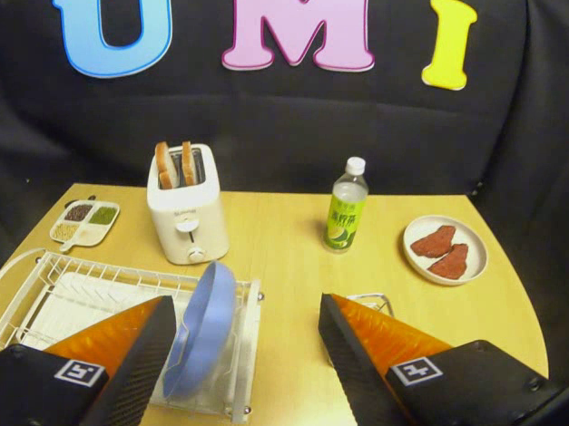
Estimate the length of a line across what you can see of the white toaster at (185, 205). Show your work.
Real span ≈ 11.4 cm
Edges: (150, 211), (219, 200)
Span in the image = sqrt((219 - 150)^2 + (211 - 200)^2) = 70 px
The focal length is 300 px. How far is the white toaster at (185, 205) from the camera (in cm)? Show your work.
Distance from the camera = focal length * real span / span in the image = 300 * 11.4 / 70 = 48.9 cm
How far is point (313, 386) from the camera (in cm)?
32.0
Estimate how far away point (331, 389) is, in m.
0.313
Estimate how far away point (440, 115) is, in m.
0.692
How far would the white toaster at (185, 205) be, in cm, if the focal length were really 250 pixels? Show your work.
Distance from the camera = focal length * real span / span in the image = 250 * 11.4 / 70 = 40.7 cm
